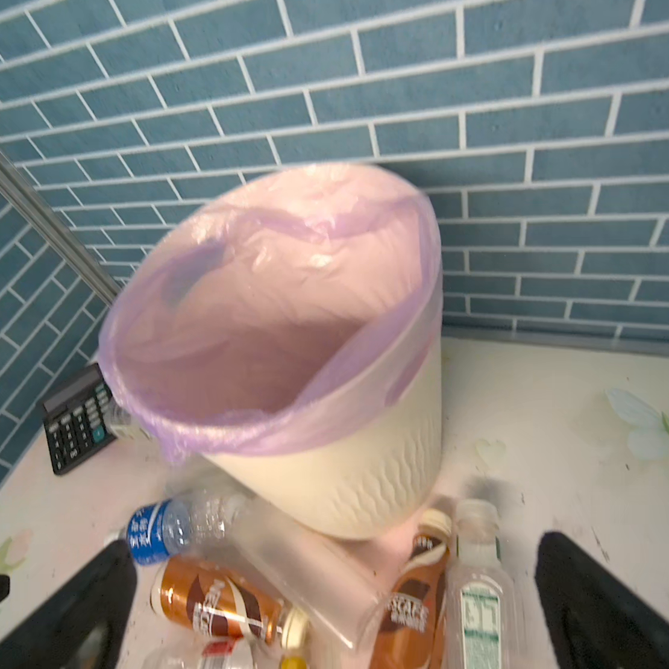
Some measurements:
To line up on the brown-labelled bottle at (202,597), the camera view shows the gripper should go down.
